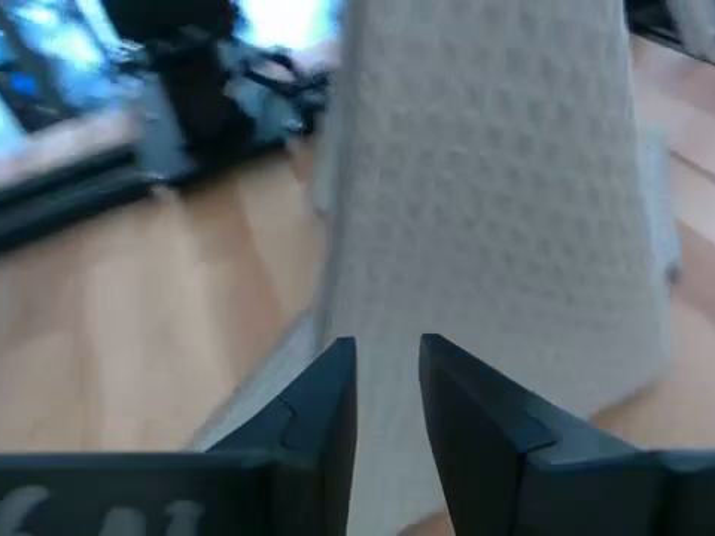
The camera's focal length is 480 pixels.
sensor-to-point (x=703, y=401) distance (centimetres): 20.1
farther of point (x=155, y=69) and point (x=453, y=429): point (x=155, y=69)
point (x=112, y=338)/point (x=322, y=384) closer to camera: point (x=322, y=384)
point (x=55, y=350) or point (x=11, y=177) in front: point (x=55, y=350)
